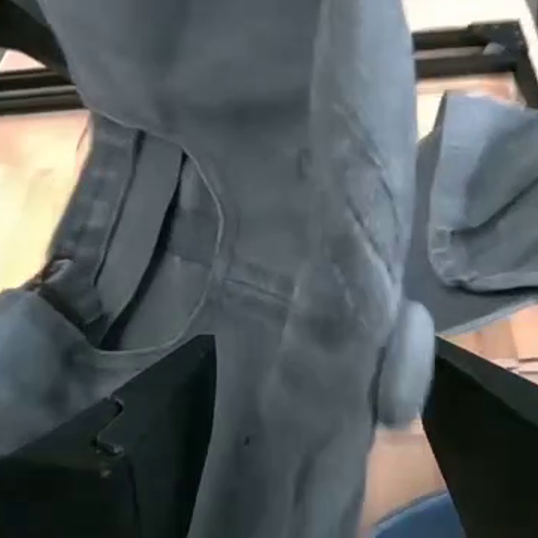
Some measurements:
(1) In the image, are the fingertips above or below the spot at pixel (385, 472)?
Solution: Above.
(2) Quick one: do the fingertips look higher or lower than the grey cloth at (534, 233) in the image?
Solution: Lower.
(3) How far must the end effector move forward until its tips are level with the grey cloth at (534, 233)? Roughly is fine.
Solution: About 0.25 meters.
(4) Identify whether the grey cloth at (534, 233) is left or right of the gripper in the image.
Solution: Right.
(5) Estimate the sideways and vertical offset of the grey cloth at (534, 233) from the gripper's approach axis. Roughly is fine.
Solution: Right: 0.18 meters and down: 0.04 meters.
